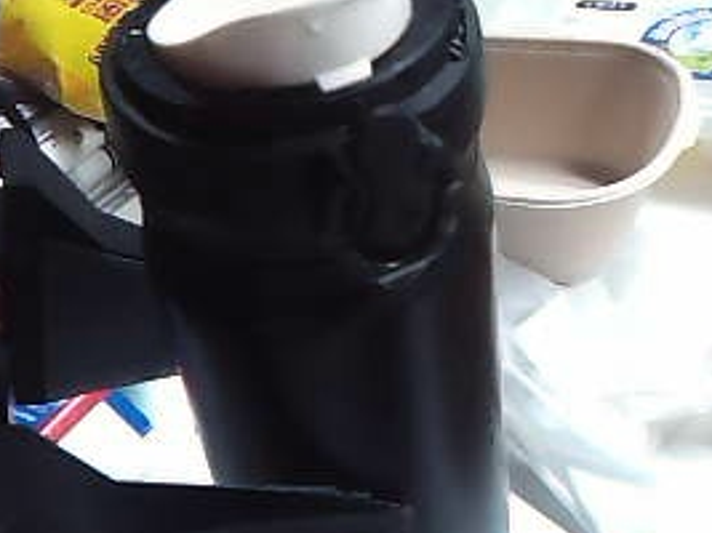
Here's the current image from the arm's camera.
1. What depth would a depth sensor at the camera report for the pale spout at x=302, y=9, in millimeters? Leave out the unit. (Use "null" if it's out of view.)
181
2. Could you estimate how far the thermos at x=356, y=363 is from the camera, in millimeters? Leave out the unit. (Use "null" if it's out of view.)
207
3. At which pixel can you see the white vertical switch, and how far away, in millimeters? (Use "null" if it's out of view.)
null
